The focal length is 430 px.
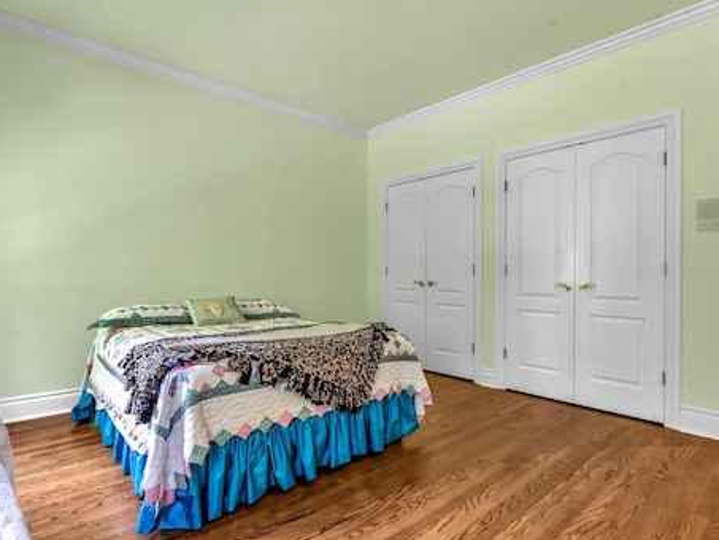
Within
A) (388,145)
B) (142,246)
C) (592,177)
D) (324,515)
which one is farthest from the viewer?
(388,145)

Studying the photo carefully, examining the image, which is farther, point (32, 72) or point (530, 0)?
point (32, 72)

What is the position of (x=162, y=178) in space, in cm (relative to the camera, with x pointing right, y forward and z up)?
(-162, 378, 76)

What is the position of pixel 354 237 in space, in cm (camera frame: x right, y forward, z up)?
(-3, 507, 38)

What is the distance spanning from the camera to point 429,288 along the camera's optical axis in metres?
4.44

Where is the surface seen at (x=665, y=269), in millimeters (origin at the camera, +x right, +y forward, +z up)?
(2084, 2694, 5)

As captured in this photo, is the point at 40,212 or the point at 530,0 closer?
the point at 530,0

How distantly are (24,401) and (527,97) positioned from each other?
446 centimetres

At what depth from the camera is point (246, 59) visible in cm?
357

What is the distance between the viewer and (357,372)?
7.64ft

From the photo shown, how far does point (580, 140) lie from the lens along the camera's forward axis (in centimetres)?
315

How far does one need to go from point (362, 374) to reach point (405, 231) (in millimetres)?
2631

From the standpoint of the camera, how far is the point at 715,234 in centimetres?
249

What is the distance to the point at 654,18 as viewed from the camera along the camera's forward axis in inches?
106

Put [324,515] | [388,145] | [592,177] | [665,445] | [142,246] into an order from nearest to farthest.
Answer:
[324,515], [665,445], [592,177], [142,246], [388,145]

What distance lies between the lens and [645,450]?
2339mm

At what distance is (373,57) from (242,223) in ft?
6.25

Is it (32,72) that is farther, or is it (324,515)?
(32,72)

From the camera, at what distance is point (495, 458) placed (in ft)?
7.64

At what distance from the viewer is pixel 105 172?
3.53m

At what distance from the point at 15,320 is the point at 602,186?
4.30 meters

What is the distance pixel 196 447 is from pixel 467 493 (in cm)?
123

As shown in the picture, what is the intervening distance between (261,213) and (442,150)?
6.31 ft
